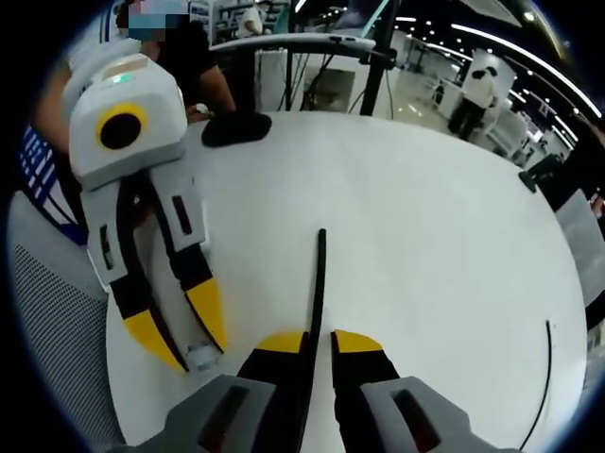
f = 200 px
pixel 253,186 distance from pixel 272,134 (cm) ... 10.8
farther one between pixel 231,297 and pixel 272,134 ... pixel 272,134
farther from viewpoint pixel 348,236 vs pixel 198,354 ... pixel 348,236
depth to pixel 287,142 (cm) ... 24.0
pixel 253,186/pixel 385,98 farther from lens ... pixel 385,98
